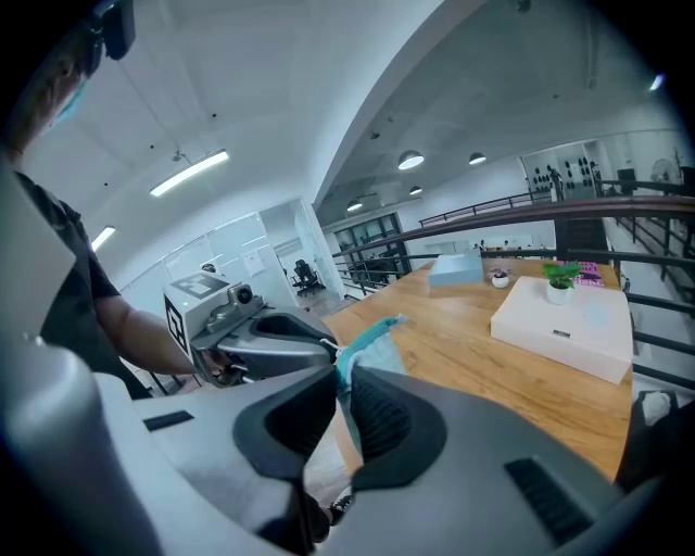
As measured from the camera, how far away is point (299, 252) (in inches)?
218.44

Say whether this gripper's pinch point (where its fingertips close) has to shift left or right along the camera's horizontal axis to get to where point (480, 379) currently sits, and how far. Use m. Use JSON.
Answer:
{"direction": "right", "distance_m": 0.272}

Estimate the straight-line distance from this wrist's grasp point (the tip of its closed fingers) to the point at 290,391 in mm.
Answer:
44

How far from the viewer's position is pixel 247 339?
12.9cm

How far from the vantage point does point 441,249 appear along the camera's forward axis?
6.979 metres

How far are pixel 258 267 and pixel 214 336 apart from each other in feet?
10.482

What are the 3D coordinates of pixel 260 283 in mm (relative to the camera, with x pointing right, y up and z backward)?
(-1678, 7, -2924)

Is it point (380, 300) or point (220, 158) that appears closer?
point (380, 300)

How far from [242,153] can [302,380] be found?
146.14 inches

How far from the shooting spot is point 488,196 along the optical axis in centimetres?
423.3

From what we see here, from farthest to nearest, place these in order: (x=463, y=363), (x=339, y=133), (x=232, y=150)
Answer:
(x=232, y=150) > (x=339, y=133) > (x=463, y=363)

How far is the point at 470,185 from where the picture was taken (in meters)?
4.571

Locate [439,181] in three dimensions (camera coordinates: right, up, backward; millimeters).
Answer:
(3535, 3960, -5241)

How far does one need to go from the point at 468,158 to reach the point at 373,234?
4.609 m

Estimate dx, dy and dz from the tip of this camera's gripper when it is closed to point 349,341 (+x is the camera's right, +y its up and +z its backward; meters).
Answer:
(0.012, -0.153, -0.464)

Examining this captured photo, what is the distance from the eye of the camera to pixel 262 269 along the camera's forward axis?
291.4 centimetres

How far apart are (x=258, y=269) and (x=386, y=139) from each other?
14.376ft

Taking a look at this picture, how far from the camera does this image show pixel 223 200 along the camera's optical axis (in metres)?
2.479

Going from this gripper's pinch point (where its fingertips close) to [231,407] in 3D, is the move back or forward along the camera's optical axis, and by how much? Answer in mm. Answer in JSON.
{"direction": "back", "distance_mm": 61}

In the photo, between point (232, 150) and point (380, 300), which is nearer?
point (380, 300)

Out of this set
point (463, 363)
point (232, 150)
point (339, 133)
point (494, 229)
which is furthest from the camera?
point (494, 229)

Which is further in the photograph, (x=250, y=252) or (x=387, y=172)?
(x=387, y=172)

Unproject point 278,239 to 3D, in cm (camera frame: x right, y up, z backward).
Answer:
(-224.0, 145.7, -498.1)

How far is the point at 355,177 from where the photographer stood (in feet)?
16.700

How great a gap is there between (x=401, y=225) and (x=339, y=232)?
306.2cm

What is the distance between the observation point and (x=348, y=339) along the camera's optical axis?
58.6cm

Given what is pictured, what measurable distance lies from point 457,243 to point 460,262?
716.7 centimetres
